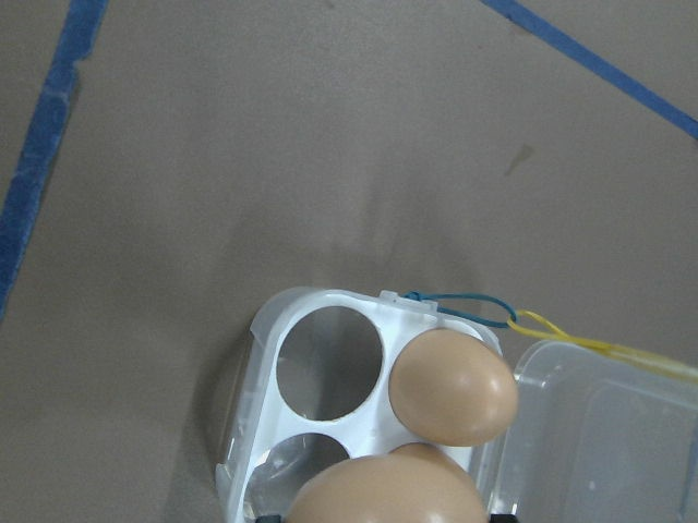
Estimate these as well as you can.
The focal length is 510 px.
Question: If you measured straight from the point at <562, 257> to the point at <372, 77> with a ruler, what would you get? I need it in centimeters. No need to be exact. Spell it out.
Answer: Fourteen centimetres

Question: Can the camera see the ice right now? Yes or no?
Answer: No

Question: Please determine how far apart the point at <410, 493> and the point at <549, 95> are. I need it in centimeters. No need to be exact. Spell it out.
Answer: Twenty-one centimetres

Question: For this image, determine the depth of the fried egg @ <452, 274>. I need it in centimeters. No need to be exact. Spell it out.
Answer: Fried egg not visible

